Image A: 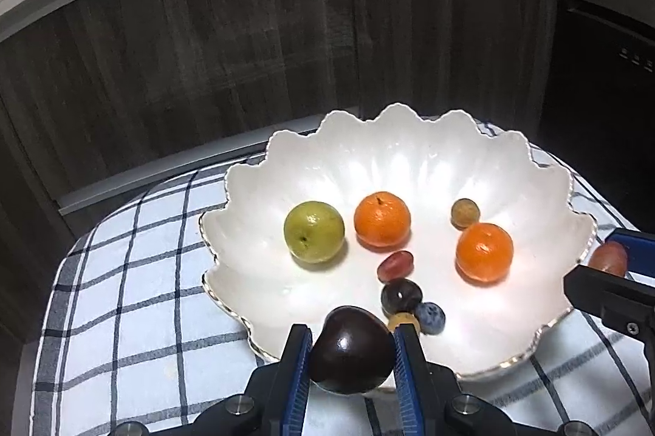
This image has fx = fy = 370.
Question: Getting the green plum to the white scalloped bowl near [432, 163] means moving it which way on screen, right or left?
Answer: right

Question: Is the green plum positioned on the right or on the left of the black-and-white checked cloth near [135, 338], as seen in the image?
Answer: right

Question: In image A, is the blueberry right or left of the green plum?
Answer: right

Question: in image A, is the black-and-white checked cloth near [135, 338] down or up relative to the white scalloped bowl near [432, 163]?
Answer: down

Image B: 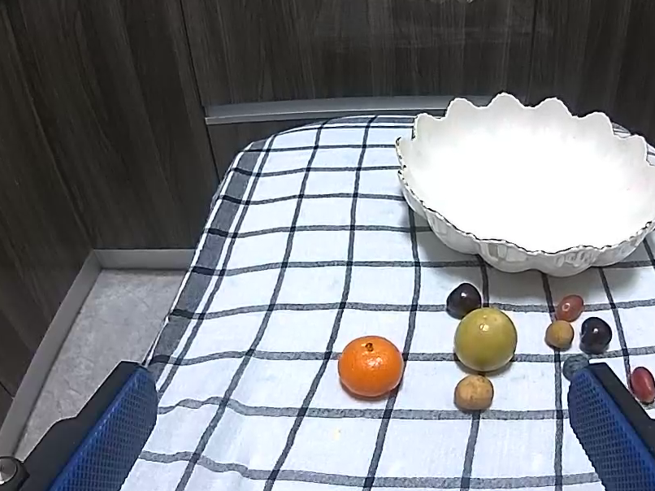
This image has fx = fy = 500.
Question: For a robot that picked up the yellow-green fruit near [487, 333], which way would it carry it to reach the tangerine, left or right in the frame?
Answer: left

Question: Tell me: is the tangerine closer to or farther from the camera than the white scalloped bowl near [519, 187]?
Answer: closer

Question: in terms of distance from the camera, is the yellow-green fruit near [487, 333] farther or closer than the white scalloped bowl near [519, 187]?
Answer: closer

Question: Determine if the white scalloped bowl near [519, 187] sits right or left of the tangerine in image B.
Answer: right

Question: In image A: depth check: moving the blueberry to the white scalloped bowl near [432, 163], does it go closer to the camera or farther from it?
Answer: farther

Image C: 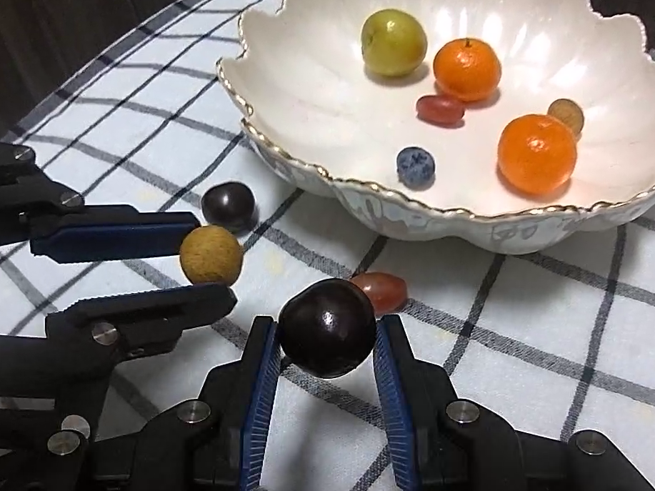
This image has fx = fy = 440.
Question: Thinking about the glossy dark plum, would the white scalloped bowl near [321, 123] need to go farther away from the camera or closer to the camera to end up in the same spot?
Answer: closer

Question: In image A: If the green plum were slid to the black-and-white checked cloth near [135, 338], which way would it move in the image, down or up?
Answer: down

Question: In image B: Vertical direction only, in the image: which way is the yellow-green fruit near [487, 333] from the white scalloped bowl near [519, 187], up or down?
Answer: down

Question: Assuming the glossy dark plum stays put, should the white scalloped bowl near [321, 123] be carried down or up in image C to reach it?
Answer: down

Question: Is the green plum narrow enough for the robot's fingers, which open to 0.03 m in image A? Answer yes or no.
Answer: no

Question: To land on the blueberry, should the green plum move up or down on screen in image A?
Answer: down

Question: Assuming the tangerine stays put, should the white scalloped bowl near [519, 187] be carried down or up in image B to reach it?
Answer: down

